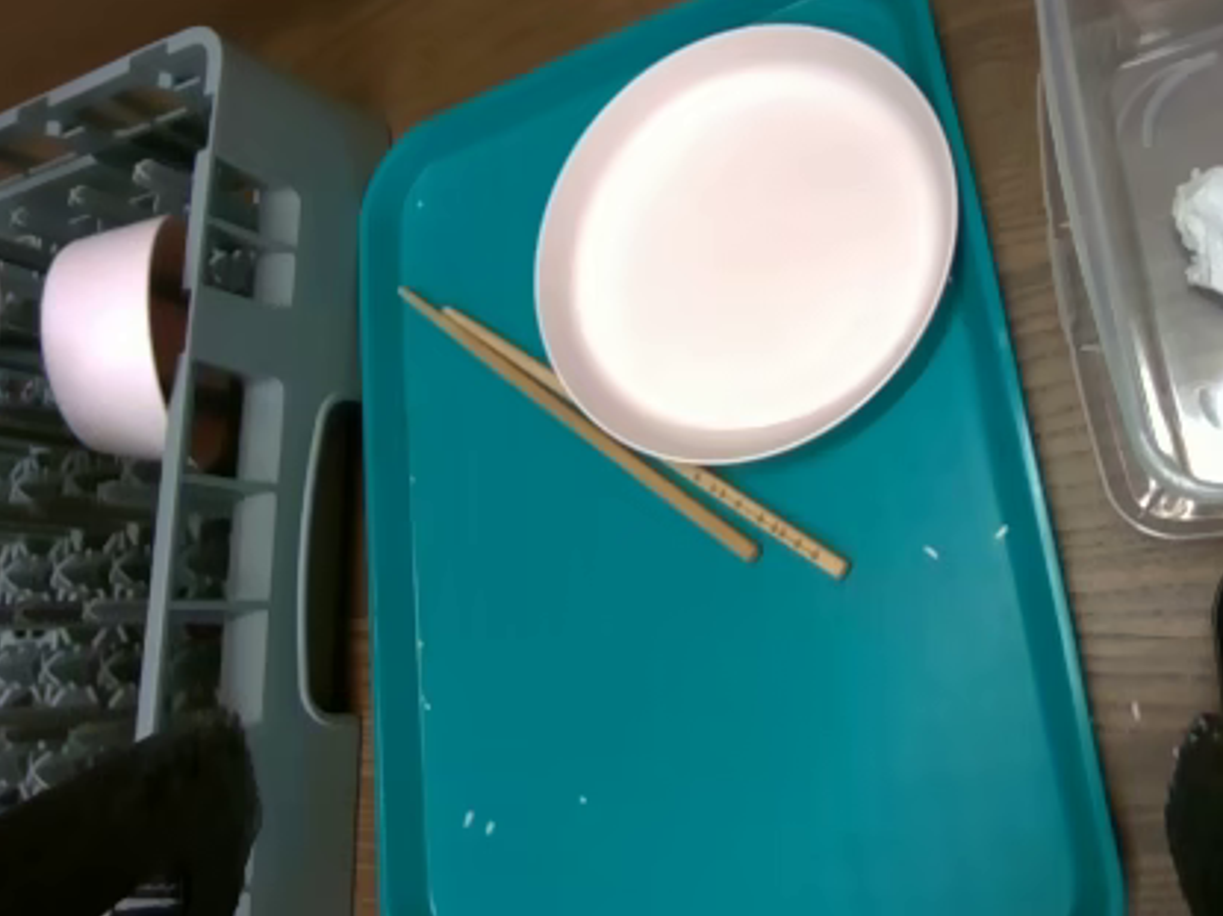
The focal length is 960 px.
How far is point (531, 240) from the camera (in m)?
0.462
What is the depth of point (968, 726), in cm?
33.0
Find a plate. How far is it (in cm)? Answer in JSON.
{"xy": [752, 210], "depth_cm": 40.6}
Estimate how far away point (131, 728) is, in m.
0.475
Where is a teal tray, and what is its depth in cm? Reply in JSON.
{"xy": [726, 752], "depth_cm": 36.8}
